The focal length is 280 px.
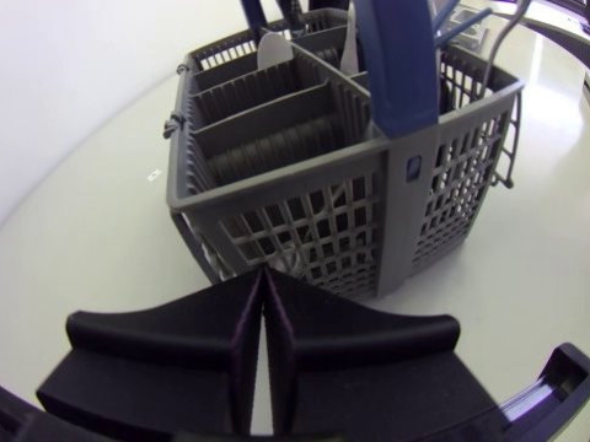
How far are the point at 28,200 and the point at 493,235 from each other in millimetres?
753

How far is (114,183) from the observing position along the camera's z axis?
1.058 feet

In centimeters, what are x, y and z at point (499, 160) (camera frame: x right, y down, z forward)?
(19.5, -5.1, 20.6)

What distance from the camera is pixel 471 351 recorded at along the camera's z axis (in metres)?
0.127

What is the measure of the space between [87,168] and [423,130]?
50.7cm

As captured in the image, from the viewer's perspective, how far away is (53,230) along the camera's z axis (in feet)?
0.972

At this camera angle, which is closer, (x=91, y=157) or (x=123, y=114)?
(x=91, y=157)

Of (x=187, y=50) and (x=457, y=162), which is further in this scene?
(x=187, y=50)

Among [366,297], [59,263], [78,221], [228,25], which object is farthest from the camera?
[228,25]

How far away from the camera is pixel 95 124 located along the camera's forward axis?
0.502 m

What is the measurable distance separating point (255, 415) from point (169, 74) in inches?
29.24

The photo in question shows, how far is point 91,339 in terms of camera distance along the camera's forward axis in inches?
1.41

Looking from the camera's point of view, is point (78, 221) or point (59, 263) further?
point (78, 221)

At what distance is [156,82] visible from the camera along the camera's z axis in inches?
22.89

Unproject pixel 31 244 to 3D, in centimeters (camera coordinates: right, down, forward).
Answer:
(-40.8, 4.9, 28.9)

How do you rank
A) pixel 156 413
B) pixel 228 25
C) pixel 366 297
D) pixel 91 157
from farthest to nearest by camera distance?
1. pixel 228 25
2. pixel 91 157
3. pixel 366 297
4. pixel 156 413

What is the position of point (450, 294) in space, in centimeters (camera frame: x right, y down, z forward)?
(9.9, 4.7, 15.3)

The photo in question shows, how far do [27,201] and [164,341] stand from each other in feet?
2.171

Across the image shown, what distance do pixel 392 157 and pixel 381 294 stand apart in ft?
0.307

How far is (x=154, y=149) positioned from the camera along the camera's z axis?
0.353 metres

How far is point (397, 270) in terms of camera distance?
0.144m

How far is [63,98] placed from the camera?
1.351 feet

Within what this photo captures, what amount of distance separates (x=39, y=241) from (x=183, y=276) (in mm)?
305
